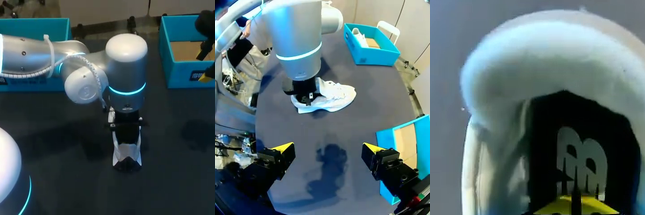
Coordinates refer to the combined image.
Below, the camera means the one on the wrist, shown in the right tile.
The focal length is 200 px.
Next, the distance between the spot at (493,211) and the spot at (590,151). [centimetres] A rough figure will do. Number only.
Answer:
6
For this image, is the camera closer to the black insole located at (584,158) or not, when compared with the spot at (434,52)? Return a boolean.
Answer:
True
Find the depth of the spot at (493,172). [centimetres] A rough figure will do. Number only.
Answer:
8
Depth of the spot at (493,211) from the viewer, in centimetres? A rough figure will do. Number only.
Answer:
8
